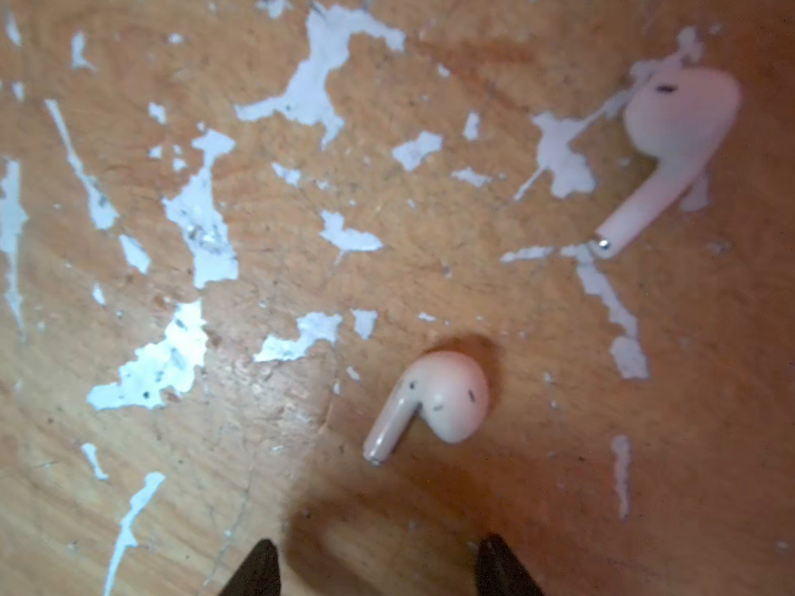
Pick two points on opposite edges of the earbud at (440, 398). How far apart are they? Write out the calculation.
Actual span ≈ 2.6 cm
Opposite edges: (378, 415), (488, 385)
Apparent span = √((488 - 378)² + (415 - 385)²) = 114 px
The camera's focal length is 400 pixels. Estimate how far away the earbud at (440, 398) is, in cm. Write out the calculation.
Depth = focal length × actual span / apparent span = 400 × 2.6 / 114 = 9.1 cm
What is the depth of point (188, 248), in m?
0.093
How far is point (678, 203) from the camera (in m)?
0.081
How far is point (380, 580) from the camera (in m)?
0.101
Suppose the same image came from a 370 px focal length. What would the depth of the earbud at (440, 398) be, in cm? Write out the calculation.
Depth = focal length × actual span / apparent span = 370 × 2.6 / 114 = 8.4 cm
